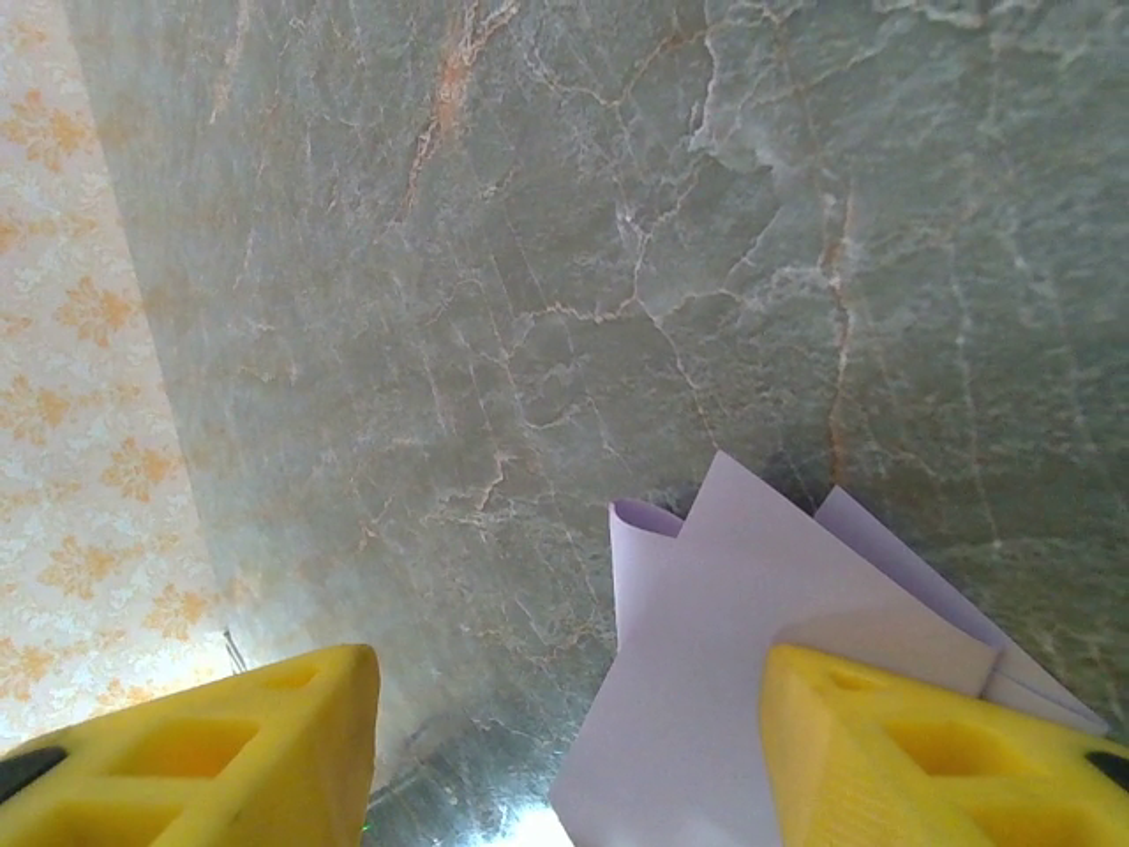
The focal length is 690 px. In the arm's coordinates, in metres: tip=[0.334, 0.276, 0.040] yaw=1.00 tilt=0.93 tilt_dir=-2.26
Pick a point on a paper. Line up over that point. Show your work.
Paper: at (664, 763)
Going straight down, the gripper lands at: (667, 627)
Offset right in the picture ≈ 0.000 m
Offset up in the picture ≈ -0.027 m
Picture right, in the arm's axes = (cos(yaw), sin(yaw)) = (cos(1.00), sin(1.00)) = (0.540, 0.841)
Picture up, in the arm's axes = (-sin(yaw), cos(yaw)) = (-0.841, 0.540)
Move = offset right × picture right + offset up × picture up = 0.000 × (0.540, 0.841) + (-0.027) × (-0.841, 0.540) = (0.023, -0.015) m
New position = tip + move = (0.334, 0.276) + (0.023, -0.015) = (0.357, 0.261) m
Distance to move = √(0.023² + (-0.015)²) = 0.027 m
Lined up to begin with (within 0.02 m)? 0.027 ≥ 0.02, so no
